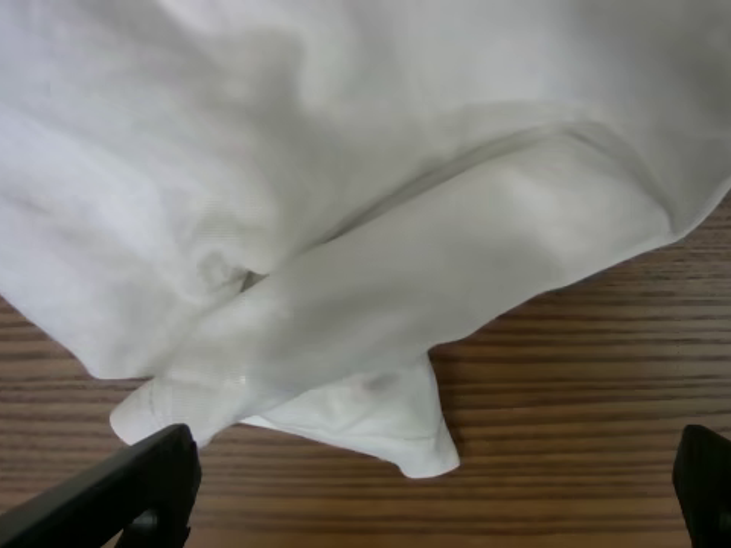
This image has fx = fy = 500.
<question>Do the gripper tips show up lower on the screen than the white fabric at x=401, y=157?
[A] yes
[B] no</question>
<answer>A</answer>
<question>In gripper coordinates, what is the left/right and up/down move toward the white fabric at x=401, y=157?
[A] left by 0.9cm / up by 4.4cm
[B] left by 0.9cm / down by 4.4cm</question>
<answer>A</answer>
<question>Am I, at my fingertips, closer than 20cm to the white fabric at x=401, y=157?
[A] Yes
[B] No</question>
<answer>A</answer>
